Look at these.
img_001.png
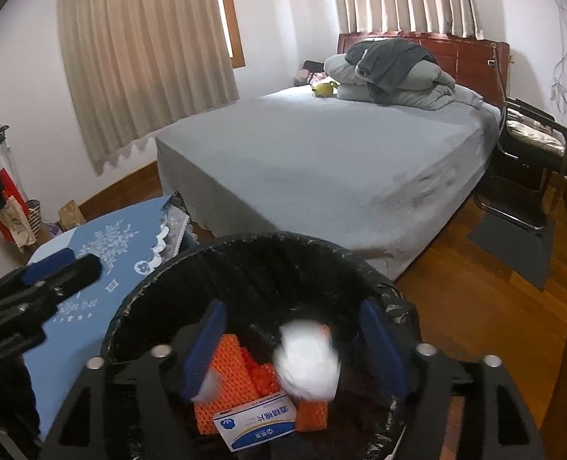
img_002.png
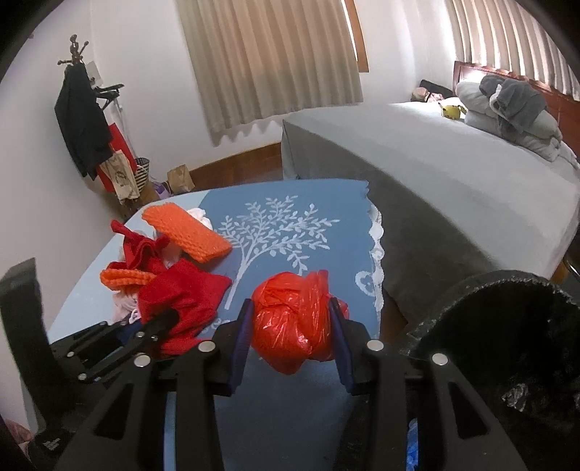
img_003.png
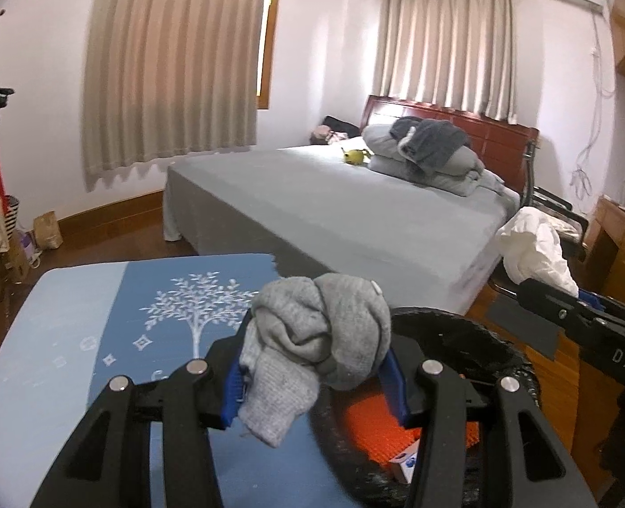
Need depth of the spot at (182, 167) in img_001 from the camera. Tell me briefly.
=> Roughly 112.5 centimetres.
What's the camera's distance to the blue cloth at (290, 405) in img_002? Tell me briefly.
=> It's about 14.2 centimetres away.
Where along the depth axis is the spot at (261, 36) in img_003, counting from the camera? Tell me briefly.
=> Close to 194.8 centimetres.
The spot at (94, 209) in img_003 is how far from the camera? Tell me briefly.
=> That's 163.0 centimetres.
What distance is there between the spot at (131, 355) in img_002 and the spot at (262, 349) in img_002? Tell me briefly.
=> It comes to 9.9 centimetres.
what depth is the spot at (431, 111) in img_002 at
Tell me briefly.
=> Close to 115.9 centimetres.
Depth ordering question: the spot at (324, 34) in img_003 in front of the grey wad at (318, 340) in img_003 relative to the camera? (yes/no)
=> no
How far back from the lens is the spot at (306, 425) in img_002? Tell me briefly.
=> I'd say 12.7 centimetres.
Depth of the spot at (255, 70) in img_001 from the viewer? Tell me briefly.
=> Maybe 229.0 centimetres.
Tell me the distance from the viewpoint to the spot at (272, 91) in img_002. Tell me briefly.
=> The depth is 167.0 centimetres.
